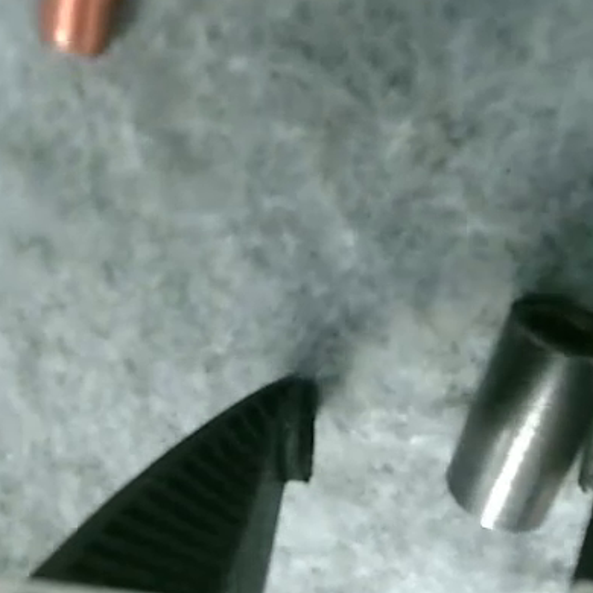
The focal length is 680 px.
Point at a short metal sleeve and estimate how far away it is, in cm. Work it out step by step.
Location: (534, 411)
Edges: (498, 527), (577, 305)
Span in the image = √((577 - 498)² + (527 - 305)²) = 236 px
True span ≈ 3.5 cm
Depth = focal length · true span / span in the image = 680 · 3.5 / 236 = 10.1 cm
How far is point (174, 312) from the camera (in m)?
0.109
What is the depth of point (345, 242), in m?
0.102
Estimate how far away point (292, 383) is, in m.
0.110
